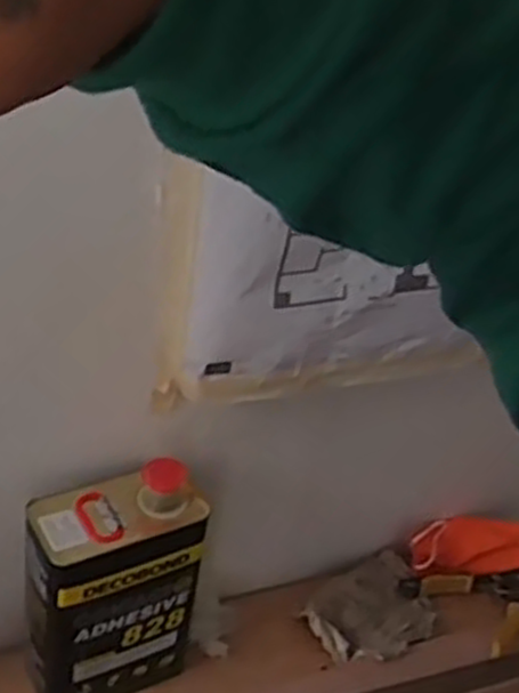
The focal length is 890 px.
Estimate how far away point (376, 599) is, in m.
1.057
